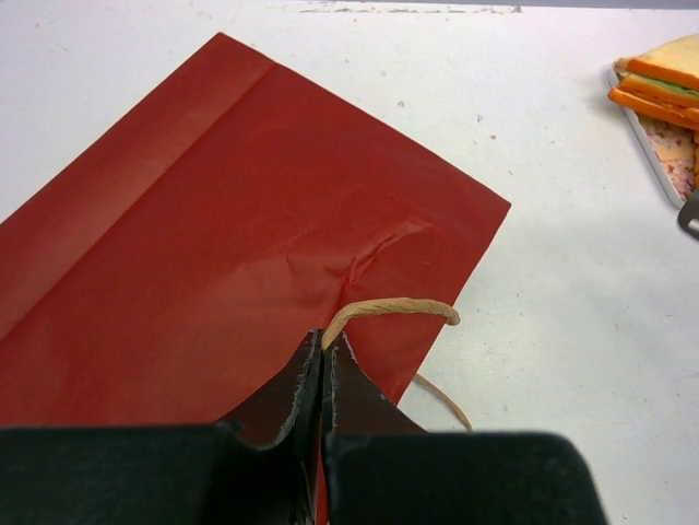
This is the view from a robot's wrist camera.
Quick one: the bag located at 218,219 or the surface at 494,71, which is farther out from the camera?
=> surface at 494,71
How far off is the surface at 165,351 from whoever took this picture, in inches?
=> 8.7
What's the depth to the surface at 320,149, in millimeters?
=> 283
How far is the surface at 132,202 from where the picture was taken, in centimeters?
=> 25.6
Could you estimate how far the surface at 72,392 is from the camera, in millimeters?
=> 214
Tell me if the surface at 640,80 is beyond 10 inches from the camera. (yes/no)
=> Yes.
